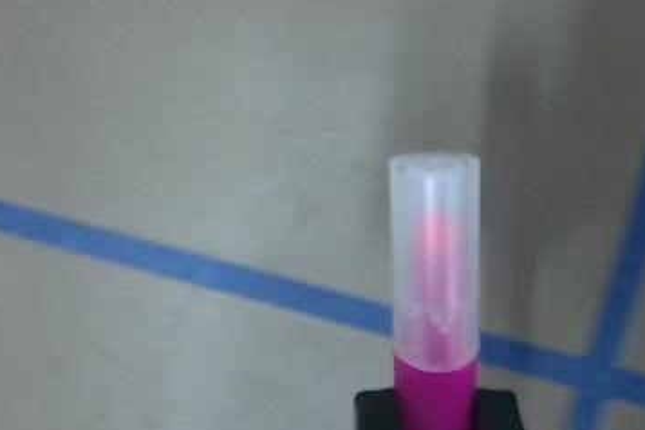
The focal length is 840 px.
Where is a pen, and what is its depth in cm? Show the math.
Location: (430, 185)
Endpoints: (394, 363), (476, 363)
Apparent size = 476 - 394 = 82 px
Actual size ≈ 1.5 cm
Depth = focal length × actual size / apparent size = 840 × 1.5 / 82 = 15.4 cm
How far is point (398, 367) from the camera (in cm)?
15.9
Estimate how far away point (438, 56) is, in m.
0.253
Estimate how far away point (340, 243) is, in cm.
26.4
